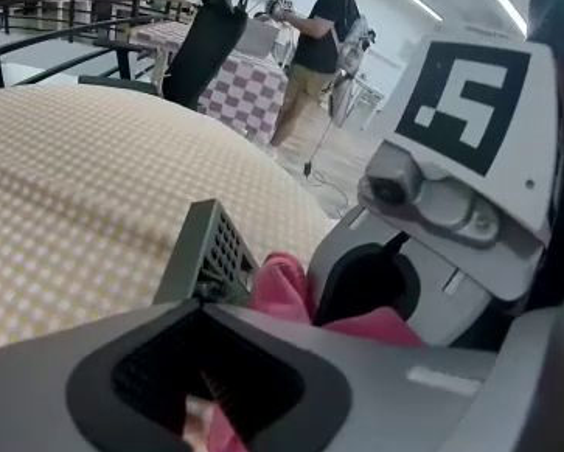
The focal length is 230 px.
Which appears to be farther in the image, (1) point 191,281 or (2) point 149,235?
(2) point 149,235

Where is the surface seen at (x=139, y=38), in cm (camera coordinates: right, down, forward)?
(-87.3, -128.0, 104.8)

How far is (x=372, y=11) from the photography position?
4778 mm

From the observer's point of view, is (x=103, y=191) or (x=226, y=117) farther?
(x=226, y=117)

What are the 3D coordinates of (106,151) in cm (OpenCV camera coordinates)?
(-34.1, -14.5, 35.6)

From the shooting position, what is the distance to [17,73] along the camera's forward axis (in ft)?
5.385

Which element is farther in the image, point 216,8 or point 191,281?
point 216,8

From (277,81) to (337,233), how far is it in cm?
169.8

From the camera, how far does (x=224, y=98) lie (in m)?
1.559

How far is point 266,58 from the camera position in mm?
1831

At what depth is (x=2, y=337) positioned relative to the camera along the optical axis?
0.132m

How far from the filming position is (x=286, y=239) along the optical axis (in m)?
0.470

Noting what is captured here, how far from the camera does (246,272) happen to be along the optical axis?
0.292 meters

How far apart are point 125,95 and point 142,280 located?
0.561 meters

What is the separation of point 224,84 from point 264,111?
14.43 inches

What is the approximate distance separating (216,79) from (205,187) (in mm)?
1451

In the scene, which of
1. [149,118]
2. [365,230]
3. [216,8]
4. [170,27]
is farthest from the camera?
[170,27]

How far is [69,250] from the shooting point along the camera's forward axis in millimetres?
232

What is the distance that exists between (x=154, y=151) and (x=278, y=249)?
329mm

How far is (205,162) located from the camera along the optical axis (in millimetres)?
489

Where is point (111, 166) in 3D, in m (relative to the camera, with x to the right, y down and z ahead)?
(-0.313, -0.106, 0.344)

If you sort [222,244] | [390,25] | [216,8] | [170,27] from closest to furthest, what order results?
[222,244] < [216,8] < [170,27] < [390,25]

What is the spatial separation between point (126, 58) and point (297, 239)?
1.406 meters
